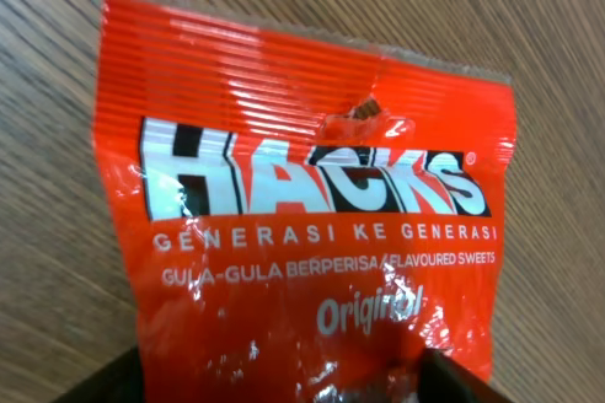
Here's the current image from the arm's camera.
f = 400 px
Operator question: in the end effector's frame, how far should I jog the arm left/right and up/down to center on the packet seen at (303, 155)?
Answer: Move the gripper 0.004 metres right and 0.048 metres up.
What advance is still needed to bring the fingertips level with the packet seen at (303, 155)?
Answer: 0.014 metres ahead.
